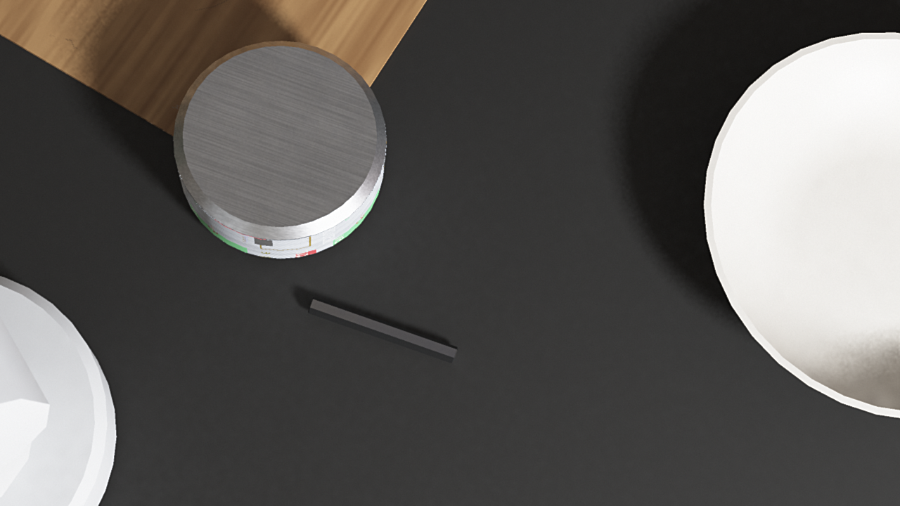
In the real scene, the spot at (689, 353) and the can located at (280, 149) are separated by 18.9 cm, point to point.
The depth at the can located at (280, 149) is 60.3 cm.
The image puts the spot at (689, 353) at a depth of 63.2 cm.
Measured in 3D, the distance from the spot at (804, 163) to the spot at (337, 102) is 20.5 cm.
